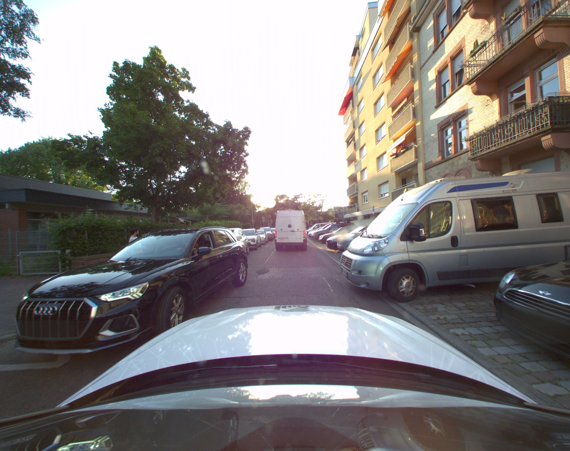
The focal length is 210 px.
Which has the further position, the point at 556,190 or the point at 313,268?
the point at 313,268

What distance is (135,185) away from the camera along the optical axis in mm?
13245

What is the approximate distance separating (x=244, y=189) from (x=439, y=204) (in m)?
65.3

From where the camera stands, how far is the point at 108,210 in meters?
17.2

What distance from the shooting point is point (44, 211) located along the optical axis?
42.6ft

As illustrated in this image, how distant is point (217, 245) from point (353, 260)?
303 cm

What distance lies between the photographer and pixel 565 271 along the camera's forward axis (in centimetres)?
247

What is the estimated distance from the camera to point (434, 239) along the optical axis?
430 centimetres

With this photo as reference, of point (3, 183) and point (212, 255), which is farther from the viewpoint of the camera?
point (3, 183)

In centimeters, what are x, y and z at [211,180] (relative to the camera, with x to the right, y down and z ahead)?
(-560, -313, 1546)

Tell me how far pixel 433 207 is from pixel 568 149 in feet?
19.9

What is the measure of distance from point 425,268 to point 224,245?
14.2 ft

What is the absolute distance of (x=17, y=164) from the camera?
42.7 m

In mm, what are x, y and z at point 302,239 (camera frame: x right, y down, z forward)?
(813, 923, 13031)

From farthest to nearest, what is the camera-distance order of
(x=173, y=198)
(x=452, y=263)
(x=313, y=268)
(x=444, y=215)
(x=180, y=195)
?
(x=173, y=198)
(x=180, y=195)
(x=313, y=268)
(x=444, y=215)
(x=452, y=263)

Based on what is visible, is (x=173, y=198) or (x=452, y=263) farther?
(x=173, y=198)

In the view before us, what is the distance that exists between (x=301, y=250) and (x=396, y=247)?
31.4ft

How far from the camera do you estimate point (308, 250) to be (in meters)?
13.4

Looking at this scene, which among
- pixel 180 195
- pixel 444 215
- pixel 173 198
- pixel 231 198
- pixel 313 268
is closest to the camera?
pixel 444 215

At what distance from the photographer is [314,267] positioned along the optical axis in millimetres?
7987

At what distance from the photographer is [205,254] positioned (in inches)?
158

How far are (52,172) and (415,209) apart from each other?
6421cm

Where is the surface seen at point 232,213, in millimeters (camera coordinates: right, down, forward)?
(-9803, -1942, 37294)
